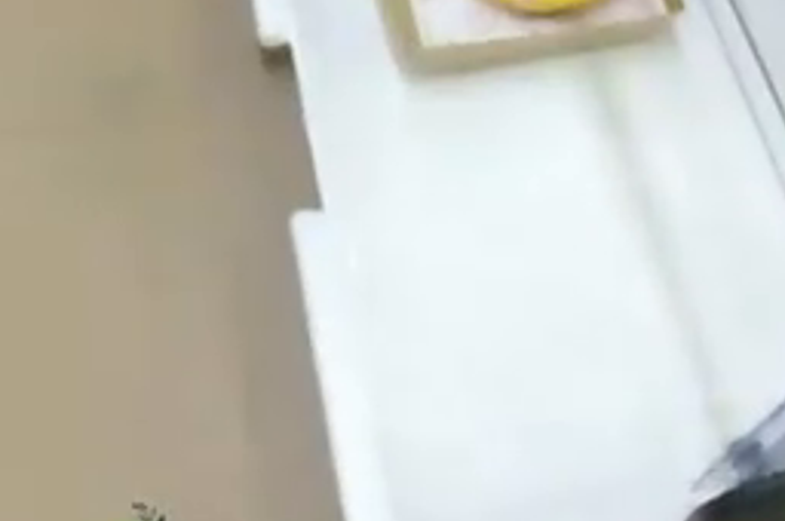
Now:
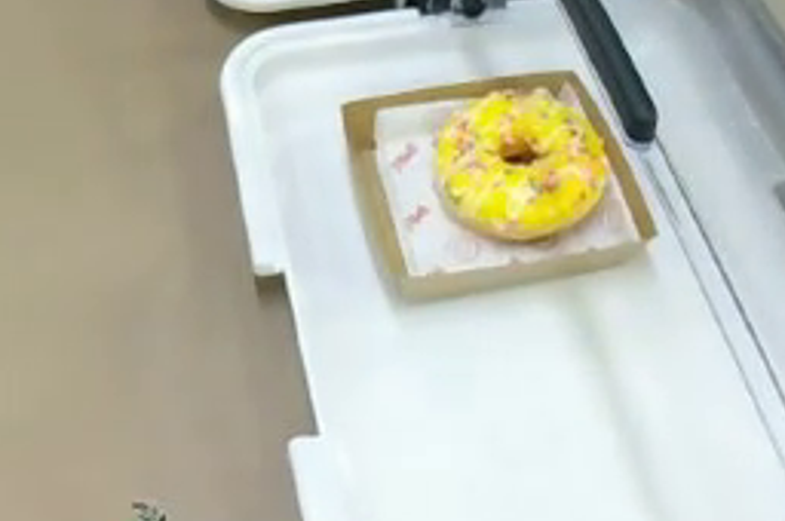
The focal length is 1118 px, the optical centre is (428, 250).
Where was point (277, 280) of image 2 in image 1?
[283, 51]
